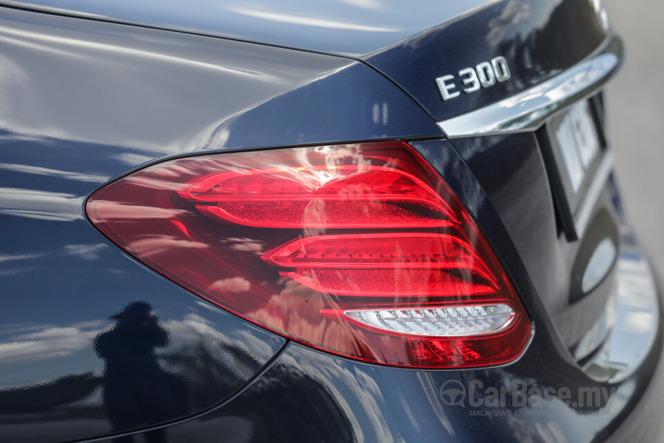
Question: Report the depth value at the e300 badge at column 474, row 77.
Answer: 38.0 inches

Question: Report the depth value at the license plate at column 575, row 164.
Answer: 47.1 inches

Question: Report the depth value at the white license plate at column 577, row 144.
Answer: 48.3 inches

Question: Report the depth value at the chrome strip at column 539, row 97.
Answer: 39.8 inches

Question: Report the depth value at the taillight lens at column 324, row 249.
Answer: 36.7 inches

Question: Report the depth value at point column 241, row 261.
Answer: 36.4 inches

